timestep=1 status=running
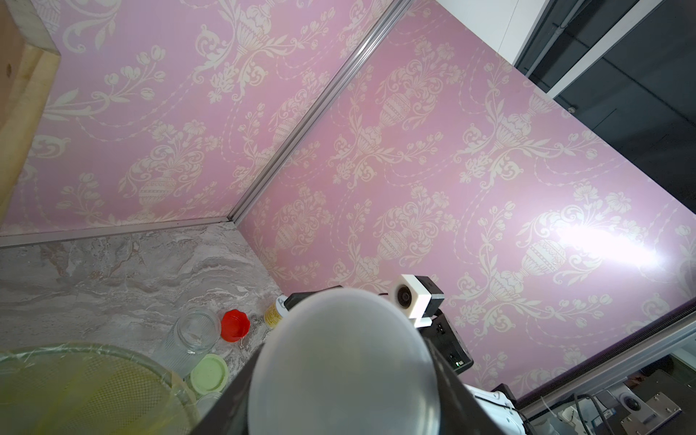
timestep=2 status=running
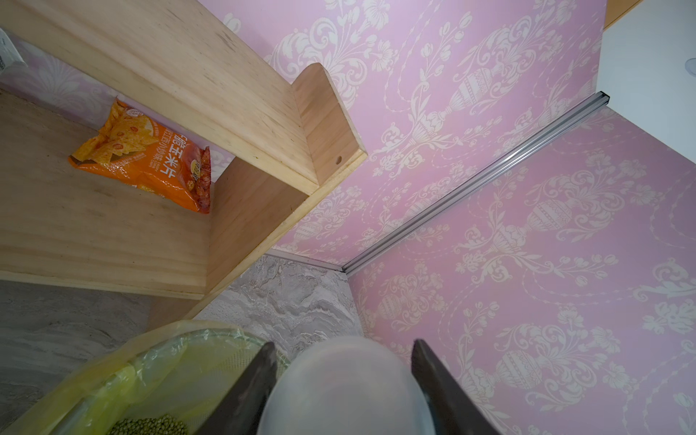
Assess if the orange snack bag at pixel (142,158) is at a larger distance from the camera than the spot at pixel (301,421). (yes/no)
Yes

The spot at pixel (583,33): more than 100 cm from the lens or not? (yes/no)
No

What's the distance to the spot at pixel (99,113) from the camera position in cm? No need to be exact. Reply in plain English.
It's about 38 cm away.

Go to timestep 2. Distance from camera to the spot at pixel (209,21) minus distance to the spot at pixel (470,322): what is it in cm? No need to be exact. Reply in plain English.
-47 cm, approximately.

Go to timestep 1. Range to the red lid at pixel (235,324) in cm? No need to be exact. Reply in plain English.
Its depth is about 63 cm.

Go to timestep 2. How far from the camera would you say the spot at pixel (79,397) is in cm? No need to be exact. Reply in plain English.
Somewhere near 16 cm.

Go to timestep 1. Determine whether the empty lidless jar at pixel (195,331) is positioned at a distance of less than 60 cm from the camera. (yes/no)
Yes

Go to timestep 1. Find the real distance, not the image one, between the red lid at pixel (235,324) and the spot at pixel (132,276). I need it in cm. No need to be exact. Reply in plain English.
Roughly 25 cm.

